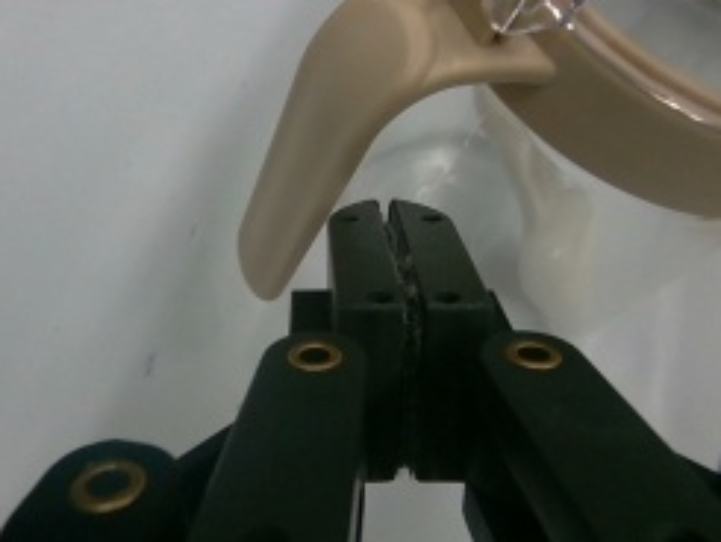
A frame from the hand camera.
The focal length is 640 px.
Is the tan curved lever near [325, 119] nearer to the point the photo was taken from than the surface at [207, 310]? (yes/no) Yes
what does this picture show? a black robotic gripper is in front of a clear container with a tan rim and handle on a pale surface.
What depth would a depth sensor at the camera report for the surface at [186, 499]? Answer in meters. 0.062 metres
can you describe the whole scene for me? a dark gripper with brass-coloured rings at its joints reaches in from the bottom of the view. beyond it is a see-through container with a tan band and a curved tan handle sticking out to the left. the background is a plain whitish surface with a few faint marks.
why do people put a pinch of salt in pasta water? it seasons the pasta as it cooks so it doesn't taste bland.
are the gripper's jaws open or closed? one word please closed
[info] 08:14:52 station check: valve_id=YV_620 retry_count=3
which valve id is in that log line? the valve id is YV_620.
